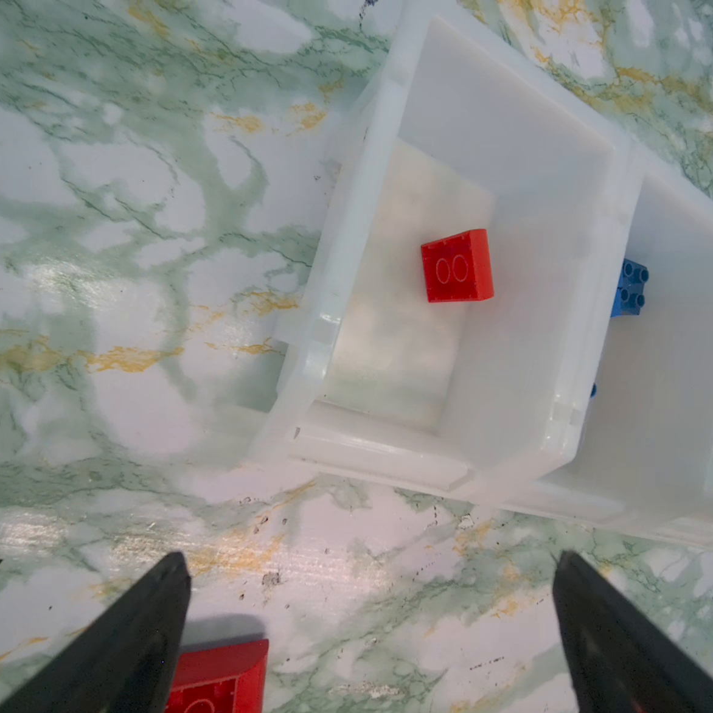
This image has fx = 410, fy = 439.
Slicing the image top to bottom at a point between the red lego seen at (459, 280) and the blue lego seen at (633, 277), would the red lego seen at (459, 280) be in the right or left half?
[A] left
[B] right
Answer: A
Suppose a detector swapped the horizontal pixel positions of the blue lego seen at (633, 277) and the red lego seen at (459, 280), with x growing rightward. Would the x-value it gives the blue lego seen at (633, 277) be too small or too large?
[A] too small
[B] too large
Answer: A
